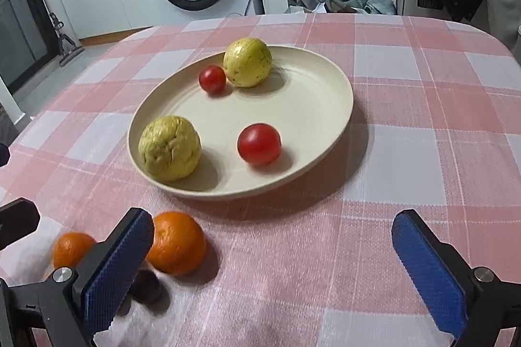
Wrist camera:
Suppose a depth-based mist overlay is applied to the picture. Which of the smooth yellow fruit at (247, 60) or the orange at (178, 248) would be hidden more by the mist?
the smooth yellow fruit
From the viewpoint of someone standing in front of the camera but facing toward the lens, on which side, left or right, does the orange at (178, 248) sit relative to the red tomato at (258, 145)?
right
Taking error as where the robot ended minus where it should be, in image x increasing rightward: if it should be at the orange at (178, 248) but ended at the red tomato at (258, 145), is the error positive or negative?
positive
